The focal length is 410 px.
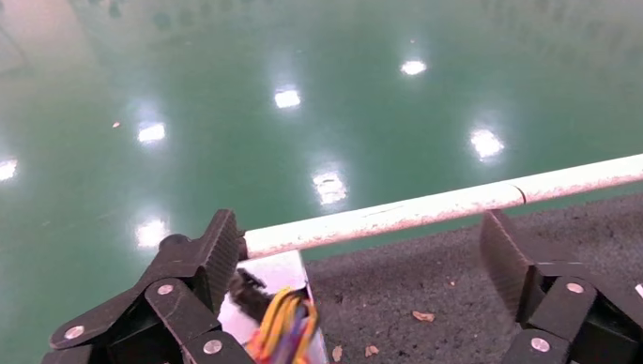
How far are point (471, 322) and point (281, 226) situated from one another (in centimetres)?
19.1

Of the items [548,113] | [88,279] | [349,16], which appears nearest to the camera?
[88,279]

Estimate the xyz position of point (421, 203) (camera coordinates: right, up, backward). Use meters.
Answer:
(0.094, -0.020, -0.381)

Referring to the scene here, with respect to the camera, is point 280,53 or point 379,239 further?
point 280,53

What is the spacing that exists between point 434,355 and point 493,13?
2.333ft

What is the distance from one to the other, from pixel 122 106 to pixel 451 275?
546 mm

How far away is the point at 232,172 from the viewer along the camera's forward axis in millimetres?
518

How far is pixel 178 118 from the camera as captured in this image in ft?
2.015

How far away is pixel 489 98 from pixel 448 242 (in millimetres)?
284

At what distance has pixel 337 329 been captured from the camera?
361 millimetres

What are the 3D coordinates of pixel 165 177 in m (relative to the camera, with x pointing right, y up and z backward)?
(-0.195, 0.005, -0.518)

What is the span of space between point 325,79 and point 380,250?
34.7 cm

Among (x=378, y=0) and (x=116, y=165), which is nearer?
(x=116, y=165)

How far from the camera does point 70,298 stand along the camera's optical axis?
1.306 feet

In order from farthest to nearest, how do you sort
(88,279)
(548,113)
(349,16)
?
(349,16) > (548,113) > (88,279)

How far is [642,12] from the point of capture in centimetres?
77.1

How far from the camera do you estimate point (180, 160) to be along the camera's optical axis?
54.1 cm

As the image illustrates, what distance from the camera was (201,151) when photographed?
554mm

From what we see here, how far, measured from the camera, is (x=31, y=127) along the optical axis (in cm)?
62.2

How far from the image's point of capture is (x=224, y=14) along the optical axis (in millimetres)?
881

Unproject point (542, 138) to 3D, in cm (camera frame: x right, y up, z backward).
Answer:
(28.6, 5.7, -52.6)

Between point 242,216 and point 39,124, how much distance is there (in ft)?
1.291

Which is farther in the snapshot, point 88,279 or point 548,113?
point 548,113
